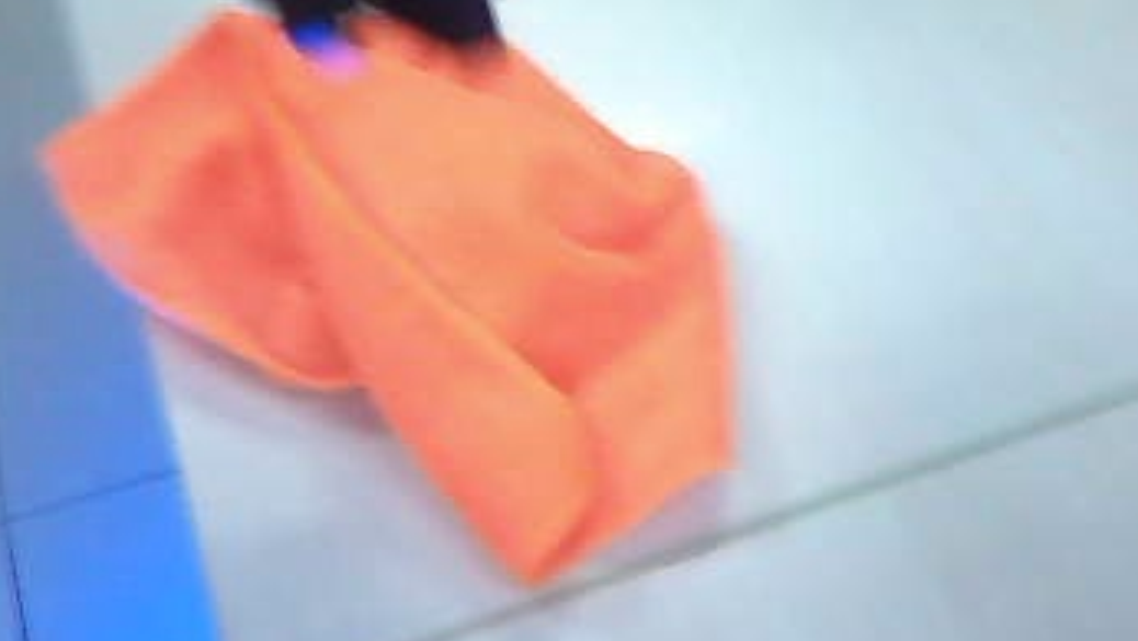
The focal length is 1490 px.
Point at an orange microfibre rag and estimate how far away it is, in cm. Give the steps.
Location: (419, 228)
Edge pixels: (171, 57), (726, 462)
Span in the image = √((726 - 171)² + (462 - 57)²) = 687 px
Real span ≈ 22.1 cm
Depth = focal length · real span / span in the image = 1490 · 22.1 / 687 = 47.9 cm
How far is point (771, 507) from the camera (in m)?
0.443
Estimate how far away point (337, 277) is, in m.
0.431
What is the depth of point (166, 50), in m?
0.514
